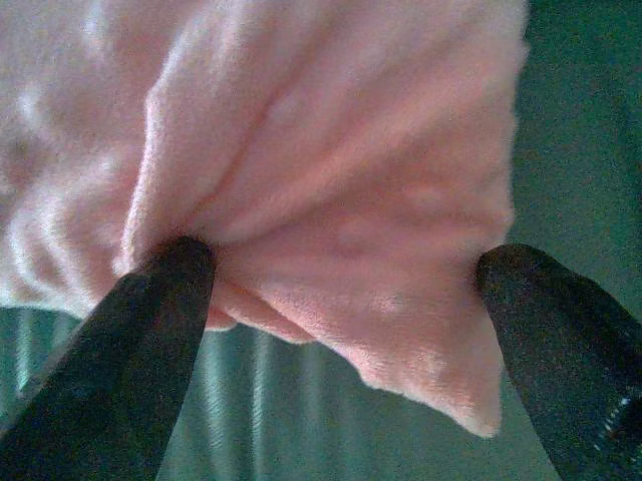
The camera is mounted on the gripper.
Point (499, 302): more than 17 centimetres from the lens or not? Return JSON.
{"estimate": false}

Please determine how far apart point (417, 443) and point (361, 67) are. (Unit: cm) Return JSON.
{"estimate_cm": 12.9}

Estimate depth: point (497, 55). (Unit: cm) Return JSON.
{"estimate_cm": 9.5}

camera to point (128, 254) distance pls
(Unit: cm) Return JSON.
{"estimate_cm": 8.7}

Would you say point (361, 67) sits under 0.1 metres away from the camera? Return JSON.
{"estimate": true}

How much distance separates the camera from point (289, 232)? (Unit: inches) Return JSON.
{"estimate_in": 3.8}

